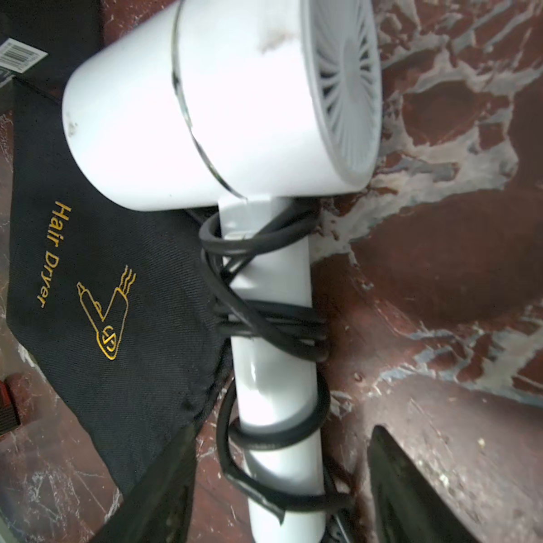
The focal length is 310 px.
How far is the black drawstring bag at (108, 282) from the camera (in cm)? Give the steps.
Physical span ~ 23.8 cm
Opposite edges: (14, 145), (203, 421)
Span in the image = sqrt((203 - 14)**2 + (421 - 145)**2) = 335 px
Depth = focal length * physical span / span in the image = 310 * 23.8 / 335 = 22.0 cm
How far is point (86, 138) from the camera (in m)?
0.117
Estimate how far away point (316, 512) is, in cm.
11.7
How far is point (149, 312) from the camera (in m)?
0.202
